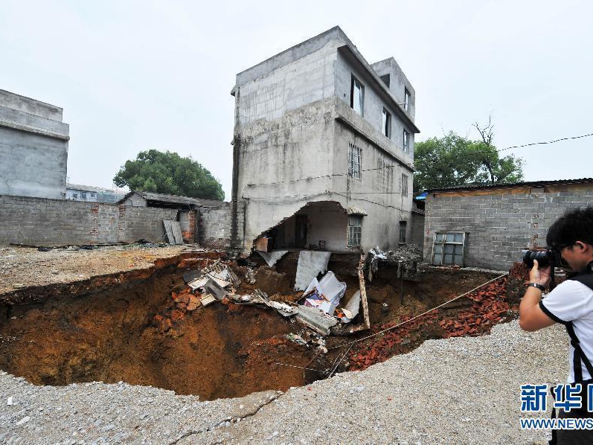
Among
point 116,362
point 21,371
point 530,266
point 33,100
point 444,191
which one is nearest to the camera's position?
point 530,266

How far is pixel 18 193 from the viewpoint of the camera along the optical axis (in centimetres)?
1342

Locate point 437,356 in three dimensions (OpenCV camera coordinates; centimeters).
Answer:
(225, 212, 440)

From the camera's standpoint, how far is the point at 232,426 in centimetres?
283

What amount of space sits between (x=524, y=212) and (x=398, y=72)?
9225mm

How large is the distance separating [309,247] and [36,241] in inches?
387

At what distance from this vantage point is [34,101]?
14.2m

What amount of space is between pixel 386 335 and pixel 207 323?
447cm

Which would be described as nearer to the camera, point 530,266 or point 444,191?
point 530,266

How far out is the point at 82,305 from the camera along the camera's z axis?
568 cm

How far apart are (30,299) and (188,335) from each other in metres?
3.15

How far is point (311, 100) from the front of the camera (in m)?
9.58

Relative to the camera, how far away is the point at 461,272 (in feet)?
25.6

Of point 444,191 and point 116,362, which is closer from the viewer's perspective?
point 116,362

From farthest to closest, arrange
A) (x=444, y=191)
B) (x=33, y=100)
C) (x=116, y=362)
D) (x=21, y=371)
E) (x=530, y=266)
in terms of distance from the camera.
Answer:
(x=33, y=100) > (x=444, y=191) > (x=116, y=362) > (x=21, y=371) > (x=530, y=266)

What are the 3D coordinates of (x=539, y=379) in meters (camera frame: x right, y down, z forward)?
(3.18, 2.05, 3.60)

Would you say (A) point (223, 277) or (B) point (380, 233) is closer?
(A) point (223, 277)

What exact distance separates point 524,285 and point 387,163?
7.66m

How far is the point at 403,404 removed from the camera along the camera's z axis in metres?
3.15

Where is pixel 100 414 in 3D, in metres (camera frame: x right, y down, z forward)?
(-2.09, 2.04, 3.03)

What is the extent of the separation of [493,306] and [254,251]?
758 cm

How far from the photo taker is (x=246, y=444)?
2.59 metres

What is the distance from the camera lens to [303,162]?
31.9 feet
